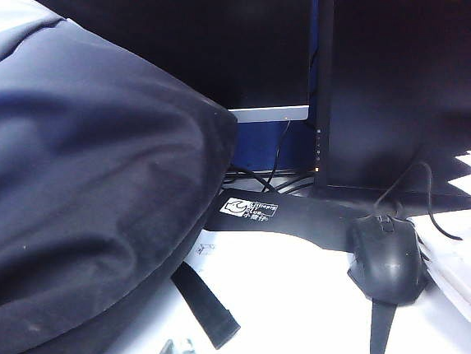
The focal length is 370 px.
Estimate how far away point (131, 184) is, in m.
0.28
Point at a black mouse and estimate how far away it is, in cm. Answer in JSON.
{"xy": [385, 259], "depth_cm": 35.5}
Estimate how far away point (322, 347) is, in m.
0.29
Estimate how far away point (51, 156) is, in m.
0.28
